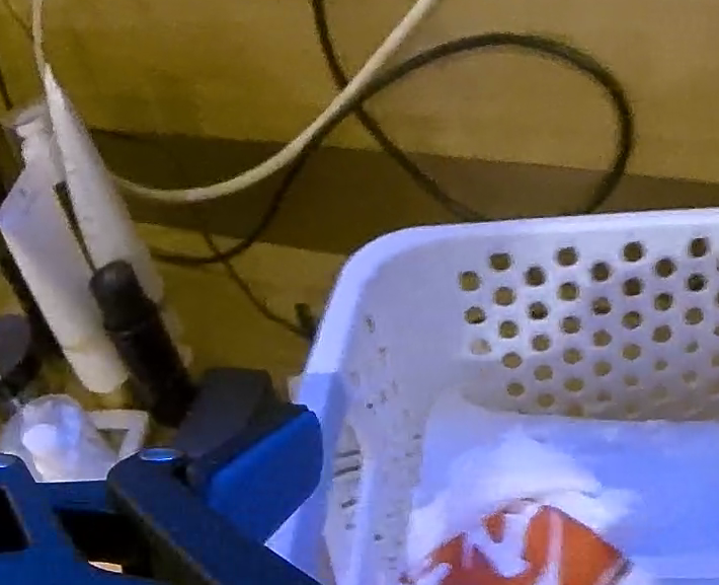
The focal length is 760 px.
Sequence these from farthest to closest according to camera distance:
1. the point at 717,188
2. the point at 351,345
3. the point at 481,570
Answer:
the point at 717,188 → the point at 351,345 → the point at 481,570

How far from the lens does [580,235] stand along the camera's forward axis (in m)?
0.248

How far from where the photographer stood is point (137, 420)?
438 mm

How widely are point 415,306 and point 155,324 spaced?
207mm

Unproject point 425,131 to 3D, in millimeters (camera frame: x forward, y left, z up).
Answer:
(423, -36, 91)

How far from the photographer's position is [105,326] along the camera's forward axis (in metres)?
0.412

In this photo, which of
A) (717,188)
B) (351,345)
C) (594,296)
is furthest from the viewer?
(717,188)

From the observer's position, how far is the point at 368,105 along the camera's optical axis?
0.426m

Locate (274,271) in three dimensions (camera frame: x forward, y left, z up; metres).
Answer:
(0.522, 0.059, 0.014)

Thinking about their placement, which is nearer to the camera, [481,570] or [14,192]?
[481,570]

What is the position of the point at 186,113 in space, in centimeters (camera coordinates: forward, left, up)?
(50.4, 12.2, 11.9)

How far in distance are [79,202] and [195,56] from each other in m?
0.134

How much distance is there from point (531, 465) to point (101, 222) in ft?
0.945

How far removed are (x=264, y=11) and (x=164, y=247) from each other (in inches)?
8.13

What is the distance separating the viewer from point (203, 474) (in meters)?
0.110

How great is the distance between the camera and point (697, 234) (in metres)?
0.238

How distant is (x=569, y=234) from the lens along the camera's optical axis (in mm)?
249

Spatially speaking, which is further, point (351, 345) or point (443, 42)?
point (443, 42)

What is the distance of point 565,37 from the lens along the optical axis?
0.353 metres

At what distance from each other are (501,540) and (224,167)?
0.372m

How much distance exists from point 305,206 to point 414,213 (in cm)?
7.5

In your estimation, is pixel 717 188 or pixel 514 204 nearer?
pixel 717 188

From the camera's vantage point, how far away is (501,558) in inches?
7.66
